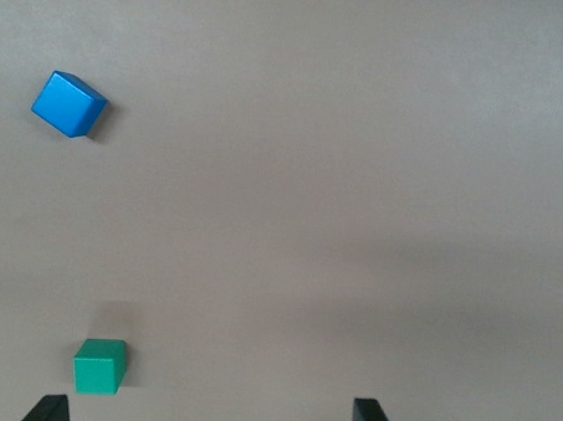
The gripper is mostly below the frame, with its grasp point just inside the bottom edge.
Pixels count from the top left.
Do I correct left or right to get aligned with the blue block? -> left
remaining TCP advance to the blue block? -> roughly 348 mm
